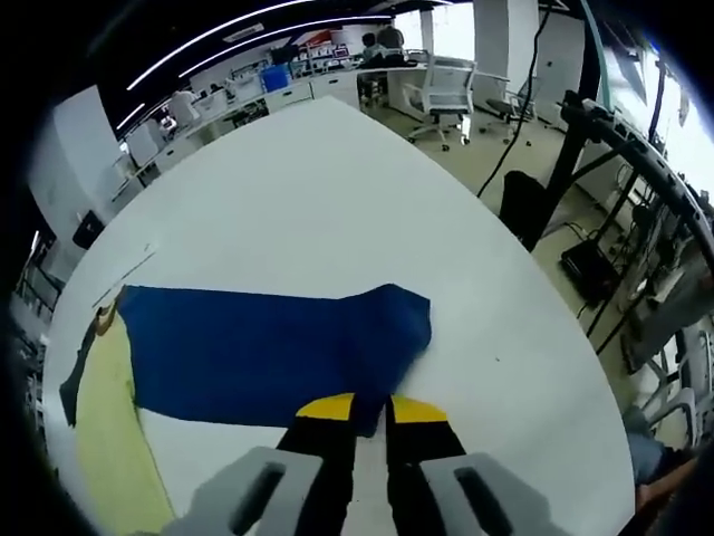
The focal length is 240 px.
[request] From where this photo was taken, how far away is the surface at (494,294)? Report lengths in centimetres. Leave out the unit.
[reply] 17.1
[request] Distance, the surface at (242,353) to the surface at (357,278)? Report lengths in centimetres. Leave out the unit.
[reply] 11.3
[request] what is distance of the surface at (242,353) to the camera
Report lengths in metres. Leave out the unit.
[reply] 0.163
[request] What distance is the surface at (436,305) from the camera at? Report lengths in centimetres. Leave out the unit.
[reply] 17.2
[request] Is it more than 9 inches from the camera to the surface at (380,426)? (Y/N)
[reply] N
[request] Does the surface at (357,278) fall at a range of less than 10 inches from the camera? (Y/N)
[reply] Y
